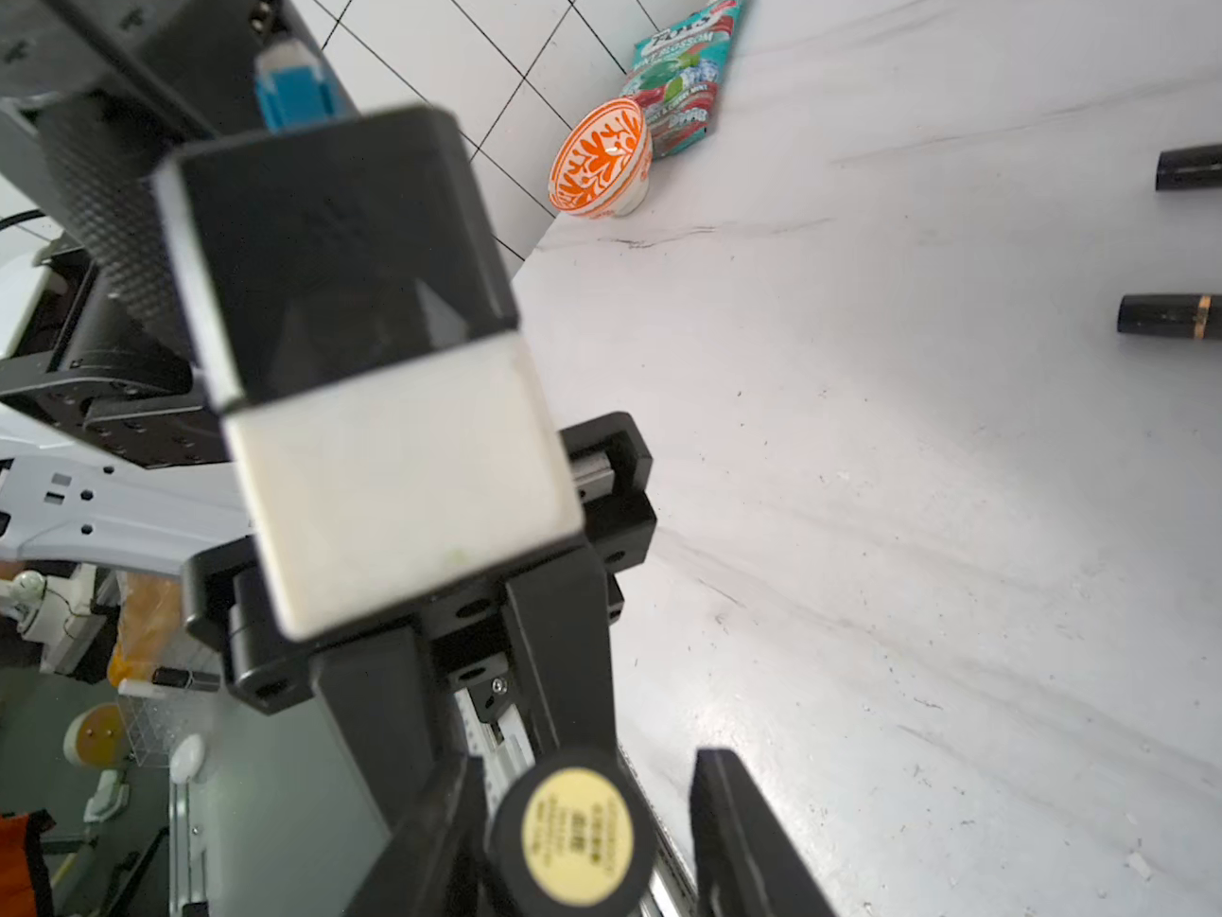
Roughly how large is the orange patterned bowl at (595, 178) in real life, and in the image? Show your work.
Physical size: about 11.5 cm
Edges: (592, 217), (612, 101)
Size in the image = sqrt((612 - 592)^2 + (217 - 101)^2) = 118 px
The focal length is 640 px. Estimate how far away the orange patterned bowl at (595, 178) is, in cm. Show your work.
Depth = focal length * physical size / size in the image = 640 * 11.5 / 118 = 62.4 cm
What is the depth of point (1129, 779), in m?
0.272
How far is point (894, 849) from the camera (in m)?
0.317
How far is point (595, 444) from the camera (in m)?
0.135
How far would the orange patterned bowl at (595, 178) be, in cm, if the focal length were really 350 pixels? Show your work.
Depth = focal length * physical size / size in the image = 350 * 11.5 / 118 = 34.1 cm
